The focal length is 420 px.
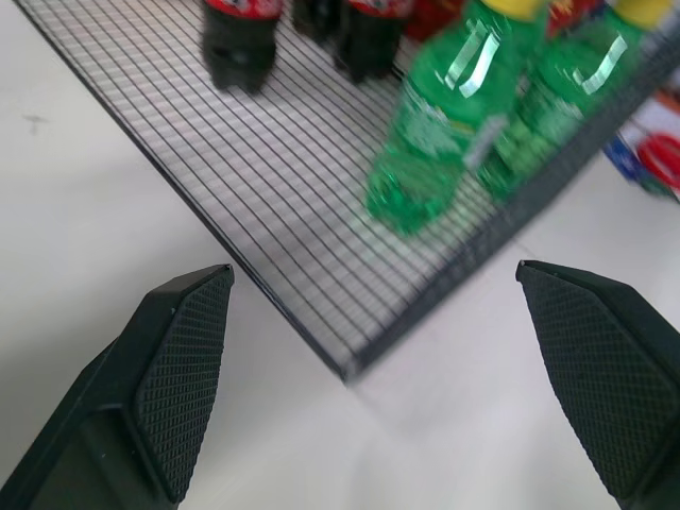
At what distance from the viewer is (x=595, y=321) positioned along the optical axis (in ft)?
0.240

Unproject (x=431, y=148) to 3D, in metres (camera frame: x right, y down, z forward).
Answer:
(0.056, -0.061, 0.242)

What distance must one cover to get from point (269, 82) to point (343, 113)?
74 millimetres

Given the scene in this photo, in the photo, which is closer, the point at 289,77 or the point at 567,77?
the point at 567,77

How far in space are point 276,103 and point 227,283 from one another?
11.93 inches

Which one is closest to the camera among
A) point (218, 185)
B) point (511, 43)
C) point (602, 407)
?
point (602, 407)

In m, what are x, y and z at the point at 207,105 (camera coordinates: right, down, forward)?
(-0.105, -0.122, 0.342)

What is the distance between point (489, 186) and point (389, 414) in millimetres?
217

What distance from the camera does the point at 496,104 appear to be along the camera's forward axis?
23.1 centimetres

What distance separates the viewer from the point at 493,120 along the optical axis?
239 millimetres

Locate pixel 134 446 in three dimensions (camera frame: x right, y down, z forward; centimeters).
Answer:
(-2.9, 2.8, 5.9)

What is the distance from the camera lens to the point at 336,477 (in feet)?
0.671

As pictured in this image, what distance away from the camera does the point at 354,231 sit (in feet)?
1.000

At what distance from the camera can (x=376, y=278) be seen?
0.285 metres

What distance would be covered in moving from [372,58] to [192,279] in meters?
0.359

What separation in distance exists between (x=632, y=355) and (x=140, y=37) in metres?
0.433

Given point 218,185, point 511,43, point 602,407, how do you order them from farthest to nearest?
point 218,185, point 511,43, point 602,407

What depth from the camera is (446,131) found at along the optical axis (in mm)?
233

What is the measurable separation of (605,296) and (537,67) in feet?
0.847

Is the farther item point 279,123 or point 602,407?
point 279,123

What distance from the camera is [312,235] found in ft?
0.961

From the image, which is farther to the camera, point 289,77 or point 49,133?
point 289,77

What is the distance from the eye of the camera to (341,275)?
0.280 metres
